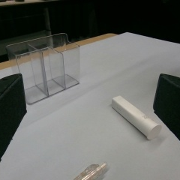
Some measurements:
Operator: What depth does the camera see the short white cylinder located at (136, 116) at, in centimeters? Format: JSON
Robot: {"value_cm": 24.9}
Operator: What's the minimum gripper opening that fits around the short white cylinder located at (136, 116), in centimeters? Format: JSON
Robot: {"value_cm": 2.5}
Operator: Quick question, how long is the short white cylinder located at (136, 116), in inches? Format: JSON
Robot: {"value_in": 3.6}
